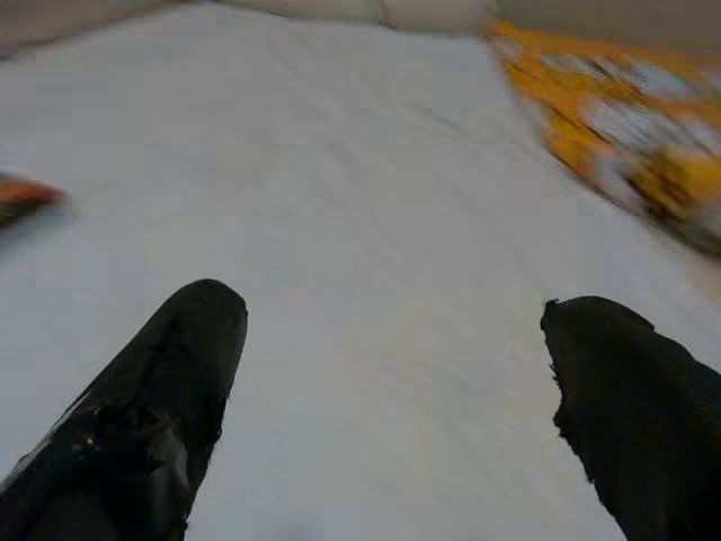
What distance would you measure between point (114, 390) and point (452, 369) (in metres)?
0.26

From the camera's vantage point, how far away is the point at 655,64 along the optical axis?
922mm

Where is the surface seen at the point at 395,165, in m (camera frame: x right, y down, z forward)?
(0.038, -0.116, 0.519)

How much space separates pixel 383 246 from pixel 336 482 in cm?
20.9

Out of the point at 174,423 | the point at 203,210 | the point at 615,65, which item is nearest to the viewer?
the point at 174,423

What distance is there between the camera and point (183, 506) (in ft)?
0.21

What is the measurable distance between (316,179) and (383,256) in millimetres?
139

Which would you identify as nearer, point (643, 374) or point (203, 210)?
point (643, 374)

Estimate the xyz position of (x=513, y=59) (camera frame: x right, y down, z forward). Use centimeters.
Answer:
(28.9, -40.0, 87.3)

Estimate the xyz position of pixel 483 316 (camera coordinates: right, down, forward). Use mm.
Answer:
(91, 36, 342)

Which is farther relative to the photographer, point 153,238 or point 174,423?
point 153,238

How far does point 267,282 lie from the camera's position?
35.0cm

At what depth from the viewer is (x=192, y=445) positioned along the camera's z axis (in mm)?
69

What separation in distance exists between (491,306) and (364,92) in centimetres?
46.7

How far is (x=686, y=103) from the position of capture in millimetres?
757

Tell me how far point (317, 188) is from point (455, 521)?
1.069 ft

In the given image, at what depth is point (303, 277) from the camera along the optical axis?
0.36m

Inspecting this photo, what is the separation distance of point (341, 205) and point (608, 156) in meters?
0.31

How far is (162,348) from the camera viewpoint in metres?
0.07

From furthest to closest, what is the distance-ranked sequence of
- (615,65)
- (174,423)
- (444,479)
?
(615,65) → (444,479) → (174,423)

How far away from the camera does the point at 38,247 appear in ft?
1.17

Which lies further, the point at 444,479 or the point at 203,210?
the point at 203,210

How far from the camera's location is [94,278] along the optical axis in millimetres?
337
